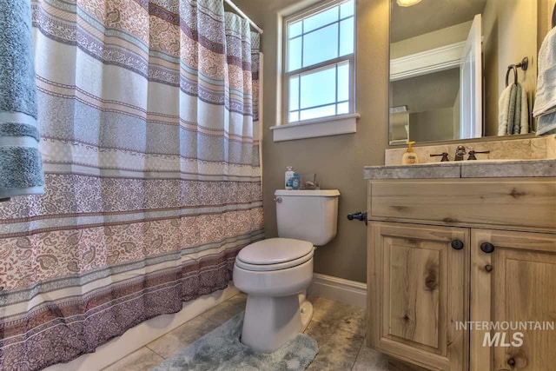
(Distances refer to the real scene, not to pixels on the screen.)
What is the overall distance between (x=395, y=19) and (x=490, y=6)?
1.41 feet

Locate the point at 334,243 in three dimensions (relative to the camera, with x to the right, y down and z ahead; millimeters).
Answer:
(377, 386, 1547)

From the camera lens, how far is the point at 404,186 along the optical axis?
864mm

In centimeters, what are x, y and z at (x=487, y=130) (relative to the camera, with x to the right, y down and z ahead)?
(103, -27, 115)

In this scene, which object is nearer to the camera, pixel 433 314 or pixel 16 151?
pixel 16 151

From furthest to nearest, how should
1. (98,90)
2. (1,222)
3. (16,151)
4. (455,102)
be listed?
(455,102) > (98,90) > (1,222) > (16,151)

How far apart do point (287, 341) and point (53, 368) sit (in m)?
0.89

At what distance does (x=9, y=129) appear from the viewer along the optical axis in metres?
0.44

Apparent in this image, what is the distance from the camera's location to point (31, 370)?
76cm

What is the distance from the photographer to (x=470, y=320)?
76 cm

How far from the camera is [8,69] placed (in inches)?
17.7

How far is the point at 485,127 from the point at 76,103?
179 centimetres

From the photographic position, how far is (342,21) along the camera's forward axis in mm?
1631

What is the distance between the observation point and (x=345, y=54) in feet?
5.29

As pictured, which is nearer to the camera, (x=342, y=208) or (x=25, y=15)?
(x=25, y=15)

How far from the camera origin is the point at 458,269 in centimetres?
78

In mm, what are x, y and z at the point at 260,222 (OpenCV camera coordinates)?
(-135, 283, 1767)

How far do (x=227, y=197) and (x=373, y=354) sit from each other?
1.11 meters

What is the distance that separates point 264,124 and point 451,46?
121cm

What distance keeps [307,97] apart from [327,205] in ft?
2.86

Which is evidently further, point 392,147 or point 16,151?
point 392,147

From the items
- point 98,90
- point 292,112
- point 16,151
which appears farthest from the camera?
point 292,112

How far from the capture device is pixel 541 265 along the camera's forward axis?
2.23 ft
